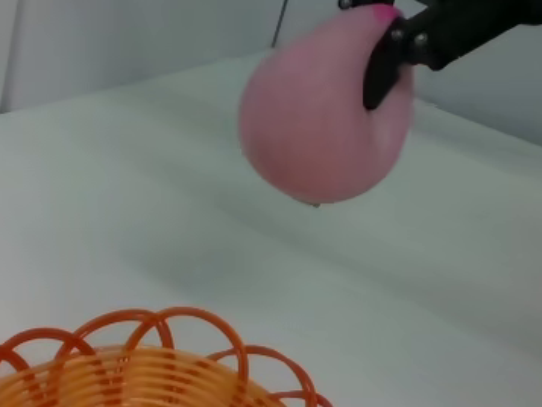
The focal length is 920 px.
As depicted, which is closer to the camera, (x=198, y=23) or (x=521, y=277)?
(x=521, y=277)

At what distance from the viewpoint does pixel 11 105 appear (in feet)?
1.956

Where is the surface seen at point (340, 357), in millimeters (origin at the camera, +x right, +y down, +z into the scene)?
(32, 71, 434)

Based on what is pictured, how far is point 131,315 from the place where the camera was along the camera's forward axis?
0.335m

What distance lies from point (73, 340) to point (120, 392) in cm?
2.6

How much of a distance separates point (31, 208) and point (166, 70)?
296mm

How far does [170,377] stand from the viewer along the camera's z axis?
1.110 feet

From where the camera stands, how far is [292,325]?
1.468ft

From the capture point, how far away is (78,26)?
62.2 centimetres

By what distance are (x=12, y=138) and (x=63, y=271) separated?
0.503 ft

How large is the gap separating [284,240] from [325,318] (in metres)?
0.079

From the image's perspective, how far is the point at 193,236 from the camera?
1.655 feet

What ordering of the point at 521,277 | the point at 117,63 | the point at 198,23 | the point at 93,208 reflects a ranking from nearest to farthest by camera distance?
the point at 93,208, the point at 521,277, the point at 117,63, the point at 198,23

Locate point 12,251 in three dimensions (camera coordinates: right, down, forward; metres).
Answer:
(-0.124, 0.023, 0.440)

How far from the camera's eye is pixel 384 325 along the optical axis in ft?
1.548

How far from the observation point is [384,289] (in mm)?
509

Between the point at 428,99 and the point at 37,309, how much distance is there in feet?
1.863

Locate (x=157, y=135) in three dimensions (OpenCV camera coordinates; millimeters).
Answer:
(-78, -46, 627)

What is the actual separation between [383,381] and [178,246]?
13.1cm

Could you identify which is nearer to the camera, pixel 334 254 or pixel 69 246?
pixel 69 246

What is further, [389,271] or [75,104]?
[75,104]

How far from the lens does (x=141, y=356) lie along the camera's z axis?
0.335 metres

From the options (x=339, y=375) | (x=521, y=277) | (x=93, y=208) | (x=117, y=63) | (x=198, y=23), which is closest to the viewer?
(x=339, y=375)
